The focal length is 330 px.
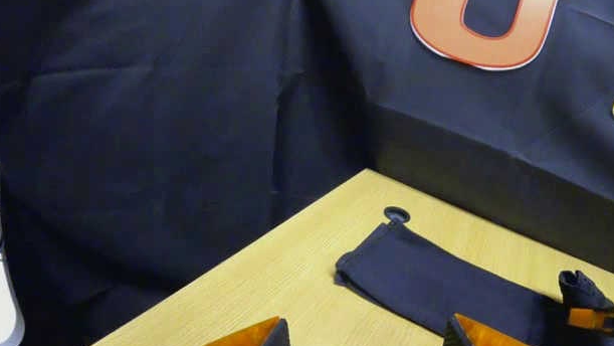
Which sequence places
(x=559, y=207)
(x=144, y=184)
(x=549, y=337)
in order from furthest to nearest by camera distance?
(x=144, y=184), (x=559, y=207), (x=549, y=337)

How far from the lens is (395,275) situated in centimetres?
41.1

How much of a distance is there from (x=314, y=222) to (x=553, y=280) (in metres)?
0.459

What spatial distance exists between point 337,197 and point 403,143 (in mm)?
198

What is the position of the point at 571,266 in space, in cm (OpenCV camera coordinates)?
(53.2, 21.3, 46.7)

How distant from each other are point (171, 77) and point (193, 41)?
91mm

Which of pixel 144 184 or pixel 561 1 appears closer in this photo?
pixel 561 1

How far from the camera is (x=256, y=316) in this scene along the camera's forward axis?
331 millimetres

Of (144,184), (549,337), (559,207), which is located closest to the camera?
(549,337)

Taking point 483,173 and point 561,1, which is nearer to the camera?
point 561,1

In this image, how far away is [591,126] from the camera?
0.397m

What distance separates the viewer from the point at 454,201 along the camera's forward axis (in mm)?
642

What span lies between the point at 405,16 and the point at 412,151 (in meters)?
0.325

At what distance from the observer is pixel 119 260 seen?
2.338ft

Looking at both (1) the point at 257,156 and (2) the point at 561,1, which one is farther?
(1) the point at 257,156

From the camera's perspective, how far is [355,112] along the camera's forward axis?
701 mm

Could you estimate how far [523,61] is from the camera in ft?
1.471

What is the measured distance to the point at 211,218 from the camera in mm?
775

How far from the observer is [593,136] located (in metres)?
0.399

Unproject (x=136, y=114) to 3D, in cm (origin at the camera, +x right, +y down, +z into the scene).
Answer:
(-35.9, -14.0, 59.0)

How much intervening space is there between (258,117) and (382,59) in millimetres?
303

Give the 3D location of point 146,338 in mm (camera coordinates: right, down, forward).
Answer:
(-191, 196, 281)

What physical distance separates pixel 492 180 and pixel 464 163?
0.231 ft
